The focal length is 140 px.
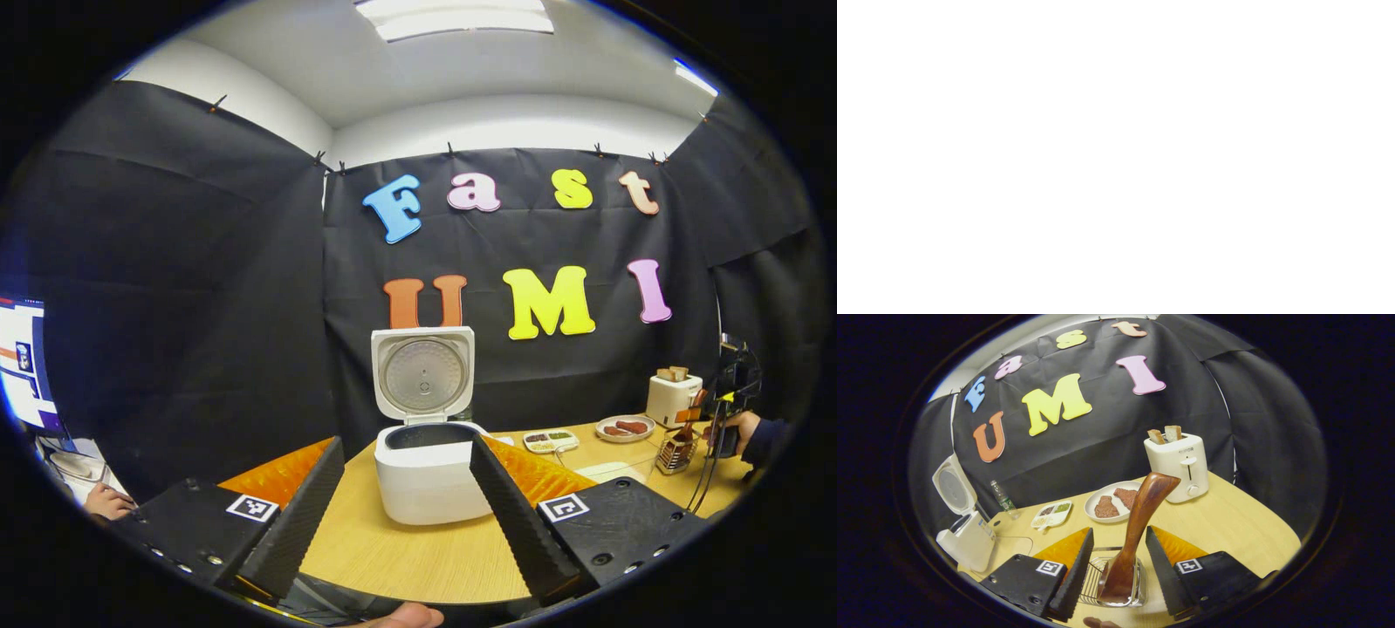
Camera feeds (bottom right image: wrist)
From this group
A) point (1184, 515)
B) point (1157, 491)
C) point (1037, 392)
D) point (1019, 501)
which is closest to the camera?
point (1157, 491)

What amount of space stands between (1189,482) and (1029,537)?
1.646 ft

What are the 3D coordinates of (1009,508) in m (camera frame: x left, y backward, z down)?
(0.500, -0.485, 0.185)

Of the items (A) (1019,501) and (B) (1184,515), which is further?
(A) (1019,501)

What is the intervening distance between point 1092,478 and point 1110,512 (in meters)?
0.320

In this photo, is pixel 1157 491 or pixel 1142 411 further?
pixel 1142 411

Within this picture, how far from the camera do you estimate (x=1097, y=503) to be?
45.6 cm

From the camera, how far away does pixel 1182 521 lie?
0.868 feet

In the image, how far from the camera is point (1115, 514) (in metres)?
0.360

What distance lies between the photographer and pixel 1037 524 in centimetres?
40.2

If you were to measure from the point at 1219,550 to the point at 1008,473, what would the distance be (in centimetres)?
93.6

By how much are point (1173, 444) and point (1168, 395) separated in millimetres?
457

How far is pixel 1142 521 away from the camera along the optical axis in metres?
0.111

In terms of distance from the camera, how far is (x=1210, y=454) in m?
0.642

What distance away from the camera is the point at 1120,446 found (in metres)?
0.619

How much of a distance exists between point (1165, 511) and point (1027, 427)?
0.743 meters

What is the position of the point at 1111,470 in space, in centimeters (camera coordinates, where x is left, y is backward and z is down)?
(2.6, -65.5, -1.5)

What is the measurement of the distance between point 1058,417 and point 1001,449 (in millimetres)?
404

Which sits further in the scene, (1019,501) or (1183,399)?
(1019,501)

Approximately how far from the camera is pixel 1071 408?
56.5cm

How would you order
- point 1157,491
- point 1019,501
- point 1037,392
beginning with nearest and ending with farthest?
1. point 1157,491
2. point 1037,392
3. point 1019,501

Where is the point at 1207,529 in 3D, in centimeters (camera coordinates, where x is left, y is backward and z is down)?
(-17.9, -21.2, 12.6)

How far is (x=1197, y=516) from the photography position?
0.850ft
